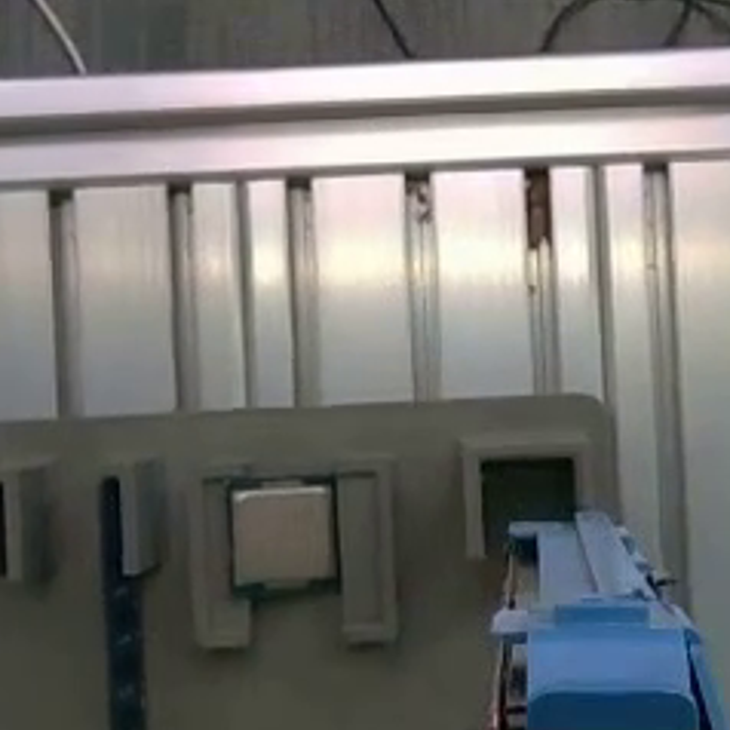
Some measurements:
### Could you estimate how far the fixture plate near x=69, y=697 is from the camera? Tell me briefly.
393 mm.

### To pick up the processor chip near x=286, y=538, how wide is it across? Tell me briefly.
About 32 mm, judging by the image.

### depth from camera for the processor chip near x=286, y=538
Tell me briefly.
It's 388 mm away.

